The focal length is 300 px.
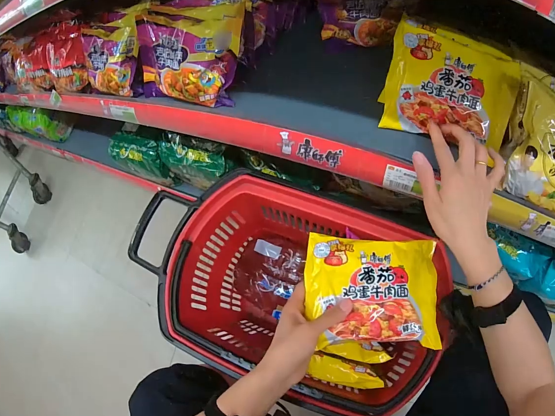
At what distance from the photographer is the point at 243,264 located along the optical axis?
0.654 meters

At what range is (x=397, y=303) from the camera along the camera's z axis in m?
0.324

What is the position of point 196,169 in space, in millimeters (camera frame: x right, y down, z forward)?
(-169, -80, 615)

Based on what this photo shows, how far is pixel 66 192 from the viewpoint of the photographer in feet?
2.727

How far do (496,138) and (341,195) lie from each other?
316mm

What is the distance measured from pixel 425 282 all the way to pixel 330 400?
0.729 feet

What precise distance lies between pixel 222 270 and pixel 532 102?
628 millimetres

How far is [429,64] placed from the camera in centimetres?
30.8

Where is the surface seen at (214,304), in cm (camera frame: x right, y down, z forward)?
(-13.4, 20.0, 60.3)

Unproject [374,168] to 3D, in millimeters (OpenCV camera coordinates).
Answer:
(123, -51, 372)

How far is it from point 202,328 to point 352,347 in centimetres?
26.3

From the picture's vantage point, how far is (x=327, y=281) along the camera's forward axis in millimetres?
350

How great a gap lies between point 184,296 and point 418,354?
16.43 inches

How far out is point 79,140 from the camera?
2.939 ft

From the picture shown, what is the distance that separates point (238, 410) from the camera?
271 millimetres

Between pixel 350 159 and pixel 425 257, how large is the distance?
0.166 metres

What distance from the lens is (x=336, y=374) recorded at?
1.415 ft

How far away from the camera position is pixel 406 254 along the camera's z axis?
35.8 centimetres
